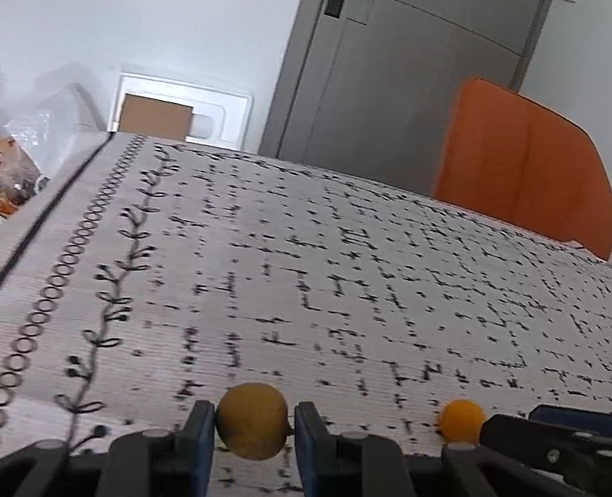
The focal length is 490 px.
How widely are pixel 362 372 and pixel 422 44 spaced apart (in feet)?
5.382

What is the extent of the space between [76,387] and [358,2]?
5.393 feet

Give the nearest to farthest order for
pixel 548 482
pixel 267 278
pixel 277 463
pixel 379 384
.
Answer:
1. pixel 548 482
2. pixel 277 463
3. pixel 379 384
4. pixel 267 278

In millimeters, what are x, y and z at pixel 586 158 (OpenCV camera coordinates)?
(581, -197, 877)

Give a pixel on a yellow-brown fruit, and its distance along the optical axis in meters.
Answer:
[252,429], 0.141 meters

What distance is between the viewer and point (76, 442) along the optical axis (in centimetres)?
16.0

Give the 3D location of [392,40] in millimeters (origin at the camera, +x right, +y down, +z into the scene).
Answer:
(315, -738, 1604)

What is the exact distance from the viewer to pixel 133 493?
7.0 cm

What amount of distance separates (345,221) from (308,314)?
0.154m

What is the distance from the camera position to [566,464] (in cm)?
14.7

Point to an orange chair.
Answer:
(525, 167)

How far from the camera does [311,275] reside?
32.3cm

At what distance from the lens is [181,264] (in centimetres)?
29.2

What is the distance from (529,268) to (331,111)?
1.352 m

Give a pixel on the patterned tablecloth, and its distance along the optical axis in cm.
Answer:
(327,285), 31.7 cm

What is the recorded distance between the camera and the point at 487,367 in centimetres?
29.3

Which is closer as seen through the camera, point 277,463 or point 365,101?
point 277,463

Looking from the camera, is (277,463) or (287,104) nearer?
(277,463)

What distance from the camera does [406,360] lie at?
270mm

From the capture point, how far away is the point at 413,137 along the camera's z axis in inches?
70.73
